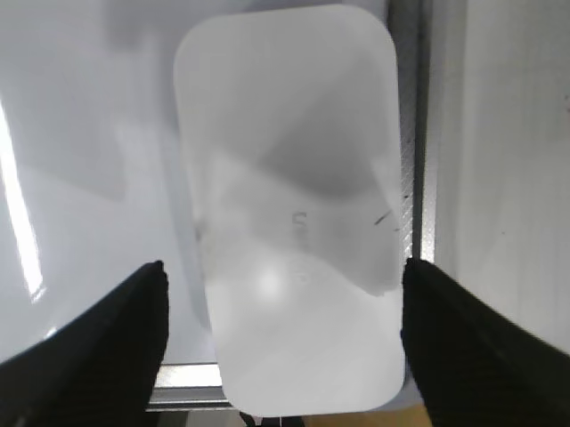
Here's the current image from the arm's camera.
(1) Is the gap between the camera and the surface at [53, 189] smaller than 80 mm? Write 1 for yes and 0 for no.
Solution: 0
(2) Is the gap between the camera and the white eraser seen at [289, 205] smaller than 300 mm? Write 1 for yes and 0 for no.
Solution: 1
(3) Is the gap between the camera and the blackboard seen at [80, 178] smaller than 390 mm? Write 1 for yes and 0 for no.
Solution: 1
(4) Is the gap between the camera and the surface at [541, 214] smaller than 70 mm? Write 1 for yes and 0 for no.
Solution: 0
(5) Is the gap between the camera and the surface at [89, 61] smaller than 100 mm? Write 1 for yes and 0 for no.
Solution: 0
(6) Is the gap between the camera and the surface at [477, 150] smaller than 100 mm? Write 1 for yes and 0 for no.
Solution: 0
